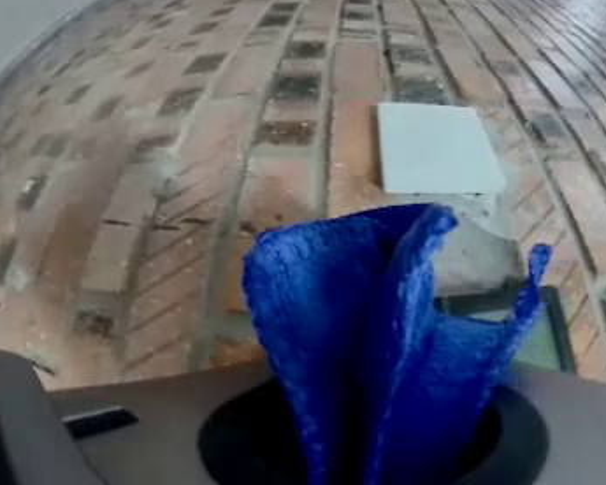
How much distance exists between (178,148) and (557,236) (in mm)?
304

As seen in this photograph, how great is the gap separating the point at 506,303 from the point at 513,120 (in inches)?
7.15

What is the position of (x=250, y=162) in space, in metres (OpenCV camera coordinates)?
(-0.041, -0.058, 0.199)

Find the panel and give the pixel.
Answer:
[536,327]

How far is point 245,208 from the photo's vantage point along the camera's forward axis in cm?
18.2

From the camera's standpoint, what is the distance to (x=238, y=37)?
311 mm

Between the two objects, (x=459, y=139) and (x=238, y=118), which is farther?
(x=238, y=118)

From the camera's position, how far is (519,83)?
0.195 metres

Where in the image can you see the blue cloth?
(378,336)

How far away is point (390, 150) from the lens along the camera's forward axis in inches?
6.74

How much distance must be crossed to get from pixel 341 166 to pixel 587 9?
1037 mm

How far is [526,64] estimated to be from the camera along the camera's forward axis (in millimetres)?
209

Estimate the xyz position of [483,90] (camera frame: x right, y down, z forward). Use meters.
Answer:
(0.174, -0.155, 0.197)

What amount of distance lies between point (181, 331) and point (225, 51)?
31.6 cm

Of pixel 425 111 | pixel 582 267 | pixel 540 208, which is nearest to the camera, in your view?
pixel 582 267

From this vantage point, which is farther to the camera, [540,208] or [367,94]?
[367,94]

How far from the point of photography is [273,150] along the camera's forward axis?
20.1 cm

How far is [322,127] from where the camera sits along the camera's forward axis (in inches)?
8.01

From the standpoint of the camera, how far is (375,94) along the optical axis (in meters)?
0.214
